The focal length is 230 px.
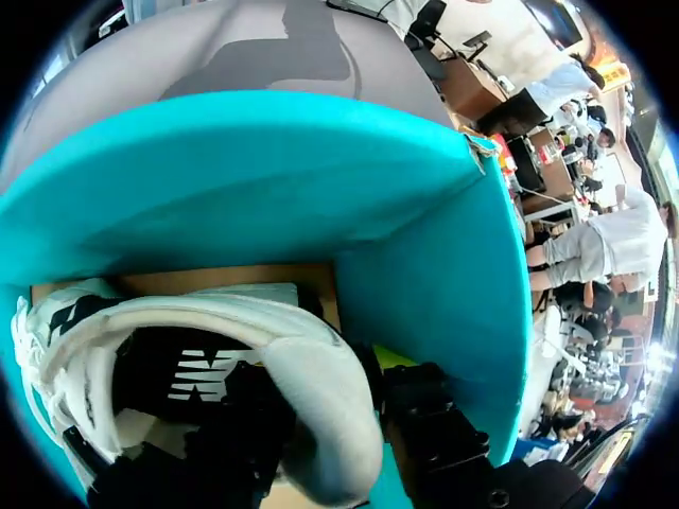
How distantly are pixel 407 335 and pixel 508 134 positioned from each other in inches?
86.00

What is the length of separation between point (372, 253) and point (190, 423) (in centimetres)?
13.4

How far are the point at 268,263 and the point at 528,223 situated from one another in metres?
2.182

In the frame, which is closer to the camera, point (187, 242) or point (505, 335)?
point (505, 335)

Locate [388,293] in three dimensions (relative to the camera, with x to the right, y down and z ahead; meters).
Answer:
(0.023, 0.015, 0.099)

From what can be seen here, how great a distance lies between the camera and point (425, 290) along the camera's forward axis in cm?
7.6

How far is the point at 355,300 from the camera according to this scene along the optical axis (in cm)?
13.3

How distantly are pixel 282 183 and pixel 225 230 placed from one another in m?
0.035

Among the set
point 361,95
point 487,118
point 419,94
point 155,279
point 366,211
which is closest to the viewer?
point 366,211

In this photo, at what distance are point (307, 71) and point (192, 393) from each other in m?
0.323

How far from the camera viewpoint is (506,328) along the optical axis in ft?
0.149

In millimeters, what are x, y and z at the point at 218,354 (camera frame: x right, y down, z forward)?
(-60, 48, 94)

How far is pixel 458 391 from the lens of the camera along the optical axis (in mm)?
62

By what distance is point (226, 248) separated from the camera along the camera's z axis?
0.092m

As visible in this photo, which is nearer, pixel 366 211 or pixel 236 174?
pixel 236 174

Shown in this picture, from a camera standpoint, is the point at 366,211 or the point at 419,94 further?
the point at 419,94

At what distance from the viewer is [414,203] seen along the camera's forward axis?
64 millimetres

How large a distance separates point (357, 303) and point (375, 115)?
11.1 centimetres

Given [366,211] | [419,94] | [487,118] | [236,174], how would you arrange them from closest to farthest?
[236,174], [366,211], [419,94], [487,118]

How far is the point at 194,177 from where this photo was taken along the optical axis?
0.038 m

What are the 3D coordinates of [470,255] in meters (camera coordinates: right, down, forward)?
(0.038, -0.001, 0.056)

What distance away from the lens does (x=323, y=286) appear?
16.4cm

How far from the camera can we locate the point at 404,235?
0.084 m
